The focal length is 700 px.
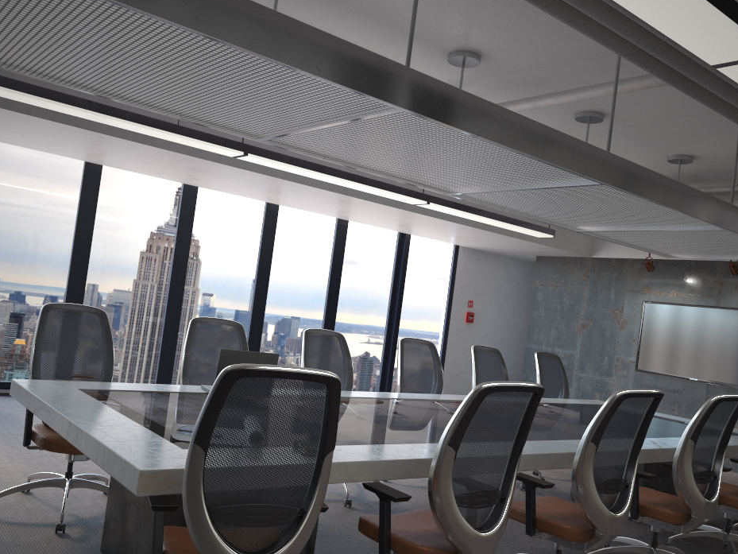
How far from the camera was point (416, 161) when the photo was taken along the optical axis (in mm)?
4385

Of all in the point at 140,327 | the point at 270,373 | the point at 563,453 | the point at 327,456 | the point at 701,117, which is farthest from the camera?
the point at 140,327

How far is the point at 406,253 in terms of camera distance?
10588 mm

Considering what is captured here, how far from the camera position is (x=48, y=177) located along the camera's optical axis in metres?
7.51

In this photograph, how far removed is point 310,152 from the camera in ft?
14.8

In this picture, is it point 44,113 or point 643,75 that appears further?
point 44,113

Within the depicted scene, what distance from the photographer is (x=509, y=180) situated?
15.0 ft

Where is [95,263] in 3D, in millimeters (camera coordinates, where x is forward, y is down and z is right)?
(7850, -150, -3047)

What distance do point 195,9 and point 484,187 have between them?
279cm

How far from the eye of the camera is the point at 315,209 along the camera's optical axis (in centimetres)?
898

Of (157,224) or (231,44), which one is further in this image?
(157,224)

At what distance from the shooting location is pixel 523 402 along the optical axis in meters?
2.93

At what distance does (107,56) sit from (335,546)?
9.28 feet

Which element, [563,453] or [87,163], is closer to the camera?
[563,453]

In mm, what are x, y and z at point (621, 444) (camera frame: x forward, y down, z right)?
(3545, 846, 1274)

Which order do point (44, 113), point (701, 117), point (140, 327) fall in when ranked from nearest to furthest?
point (44, 113) → point (701, 117) → point (140, 327)

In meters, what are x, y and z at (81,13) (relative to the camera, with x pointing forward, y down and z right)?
(2.62, -0.97, -1.06)

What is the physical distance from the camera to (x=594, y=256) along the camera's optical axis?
10.3 m

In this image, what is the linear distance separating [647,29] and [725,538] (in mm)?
3451

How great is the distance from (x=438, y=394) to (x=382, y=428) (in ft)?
6.69

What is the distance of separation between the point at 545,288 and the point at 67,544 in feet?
28.2

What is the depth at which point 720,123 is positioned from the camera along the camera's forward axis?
241 inches

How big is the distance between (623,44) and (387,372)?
755cm
